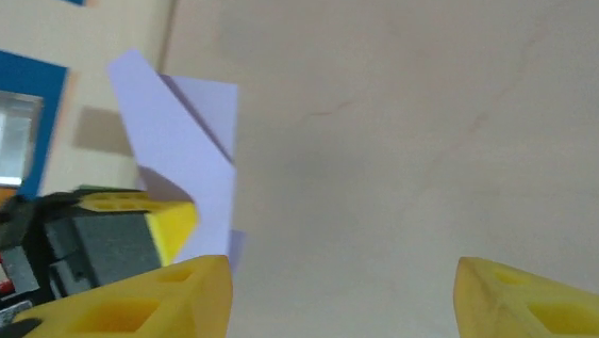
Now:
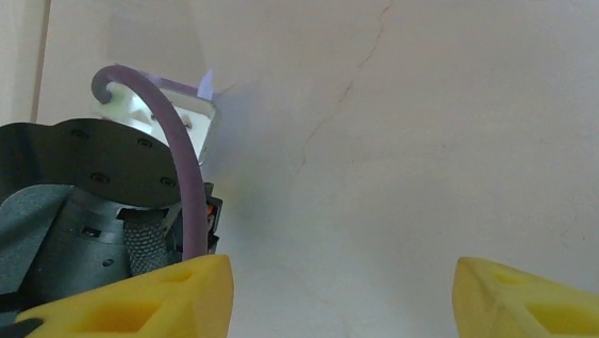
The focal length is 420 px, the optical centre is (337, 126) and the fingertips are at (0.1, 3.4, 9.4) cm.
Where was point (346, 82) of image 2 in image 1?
[480, 112]
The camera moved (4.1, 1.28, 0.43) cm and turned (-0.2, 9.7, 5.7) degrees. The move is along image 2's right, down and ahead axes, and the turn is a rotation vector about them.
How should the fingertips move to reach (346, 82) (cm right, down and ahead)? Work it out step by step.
Same point in image 1: (480, 112)
Lens distortion: small
With the camera's turn undone = (480, 112) rotated by (0.2, -9.7, -5.7) degrees = (402, 101)
Disparity in x = 402 - 346 = 56 px
Pixels from centre = 402 - 337 = 65 px
Depth = (focal length × move right - pixels from centre × move ahead) / disparity = (420 × 4.1 - 65 × 0.43) / 56 = (1722 - 27.95) / 56 = 1694.05 / 56 = 30.3 cm
Right of the camera = (x - centre x) × depth / focal length = (346 - 337) × 30.3 / 420 = 0.6 cm
Down from the camera = (y - centre y) × depth / focal length = (82 - 126) × 30.3 / 420 = -3.2 cm
From the fingertips = (right, down, depth) - fingertips = (0.6, -3.2, 30.3) - (0.1, 3.4, 9.4) = (0.5, -6.6, 20.9) cm
Would closing now pinch that exact spot? no
